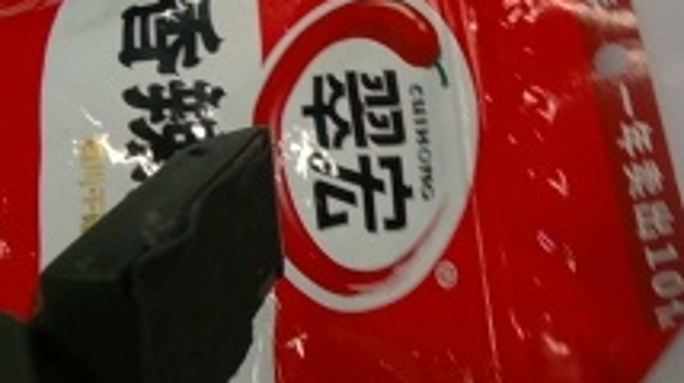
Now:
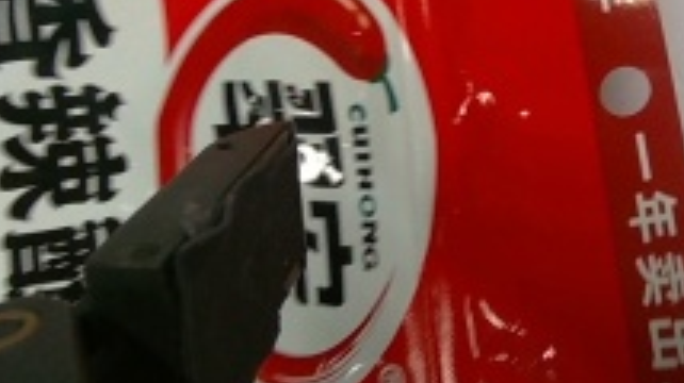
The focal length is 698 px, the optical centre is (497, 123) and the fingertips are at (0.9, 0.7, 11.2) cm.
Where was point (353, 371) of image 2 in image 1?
[417, 274]
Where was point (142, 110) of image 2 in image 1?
[241, 99]
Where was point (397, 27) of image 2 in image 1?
[448, 30]
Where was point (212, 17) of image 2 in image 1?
[301, 30]
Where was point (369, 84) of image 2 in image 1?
[426, 70]
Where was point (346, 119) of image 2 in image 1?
[408, 95]
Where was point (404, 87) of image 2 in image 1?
[453, 72]
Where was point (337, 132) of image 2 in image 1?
[400, 105]
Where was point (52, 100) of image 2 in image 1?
[169, 92]
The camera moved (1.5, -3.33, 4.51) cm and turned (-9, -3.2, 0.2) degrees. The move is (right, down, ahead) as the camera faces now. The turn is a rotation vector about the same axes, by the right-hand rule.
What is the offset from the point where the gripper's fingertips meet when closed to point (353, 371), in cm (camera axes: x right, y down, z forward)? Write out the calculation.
Same point in image 1: (417, 274)
Lens distortion: small
With the camera's turn undone = (417, 274) rotated by (9, 3.2, -0.2) degrees = (458, 162)
Disparity in y = 162 - 371 = -209 px
Pixels from centre = 162 - 123 = 39 px
Depth = (focal length * move down - pixels from centre * move ahead) / disparity = (698 * (-3.33) - 39 * 4.51) / (-209) = (-2324.34 - 175.89) / (-209) = -2500.23 / (-209) = 12.0 cm
Right of the camera = (x - centre x) * depth / focal length = (353 - 497) * 12.0 / 698 = -2.5 cm
Down from the camera = (y - centre y) * depth / focal length = (371 - 123) * 12.0 / 698 = 4.3 cm
From the fingertips = (right, down, depth) - fingertips = (-2.5, 4.3, 12.0) - (0.9, 0.7, 11.2) = (-3.4, 3.6, 0.8) cm
Would the fingertips close on that exact spot? no
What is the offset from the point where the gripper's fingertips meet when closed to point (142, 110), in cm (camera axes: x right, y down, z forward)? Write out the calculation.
Same point in image 1: (241, 99)
Lens distortion: small
With the camera's turn undone = (241, 99) rotated by (9, 3.2, -0.2) degrees = (280, -10)
Disparity in x = 280 - 142 = 138 px
Pixels from centre = 280 - 497 = -217 px
Depth = (focal length * move right - pixels from centre * move ahead) / disparity = (698 * 1.5 - (-217) * 4.51) / 138 = (1047 - (-978.67)) / 138 = 2025.67 / 138 = 14.7 cm
Right of the camera = (x - centre x) * depth / focal length = (142 - 497) * 14.7 / 698 = -7.5 cm
Down from the camera = (y - centre y) * depth / focal length = (110 - 123) * 14.7 / 698 = -0.3 cm
From the fingertips = (right, down, depth) - fingertips = (-7.5, -0.3, 14.7) - (0.9, 0.7, 11.2) = (-8.4, -1.0, 3.5) cm
Would the fingertips close on that exact spot? no
